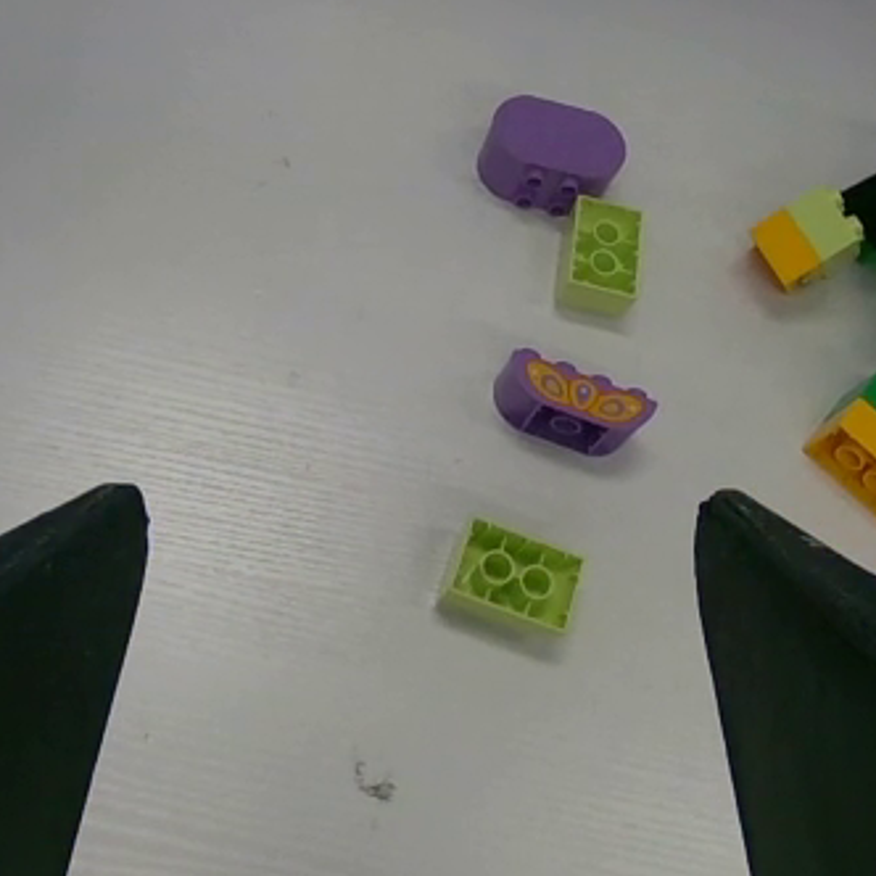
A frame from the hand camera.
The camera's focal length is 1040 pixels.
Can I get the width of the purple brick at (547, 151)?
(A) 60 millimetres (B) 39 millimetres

(A) 60 millimetres

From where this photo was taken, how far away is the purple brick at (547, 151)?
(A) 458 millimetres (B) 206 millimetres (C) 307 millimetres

(A) 458 millimetres

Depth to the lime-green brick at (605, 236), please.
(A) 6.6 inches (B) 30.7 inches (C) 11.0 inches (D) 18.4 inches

(D) 18.4 inches

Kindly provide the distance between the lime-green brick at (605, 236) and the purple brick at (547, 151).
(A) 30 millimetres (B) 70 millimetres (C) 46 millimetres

(C) 46 millimetres

